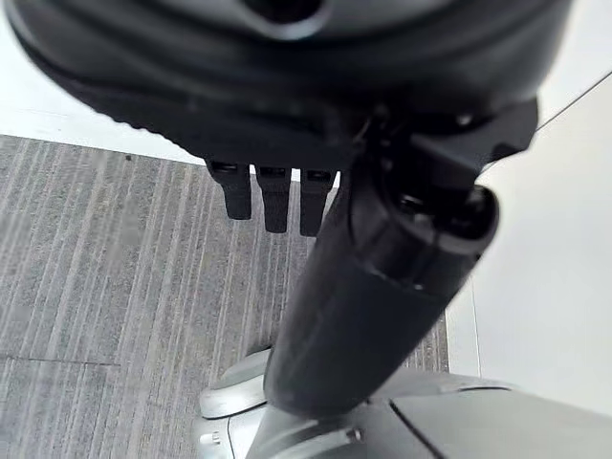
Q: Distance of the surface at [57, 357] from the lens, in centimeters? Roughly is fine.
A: Its depth is about 51 centimeters.
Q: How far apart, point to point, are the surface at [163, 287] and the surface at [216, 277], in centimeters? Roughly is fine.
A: Around 10 centimeters.
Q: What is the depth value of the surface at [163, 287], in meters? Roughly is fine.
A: It's 0.58 meters away.
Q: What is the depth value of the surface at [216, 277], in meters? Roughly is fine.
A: Somewhere near 0.61 meters.
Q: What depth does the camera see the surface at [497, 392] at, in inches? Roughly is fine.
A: It's roughly 5 inches from the lens.
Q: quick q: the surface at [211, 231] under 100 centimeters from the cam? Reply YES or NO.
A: YES
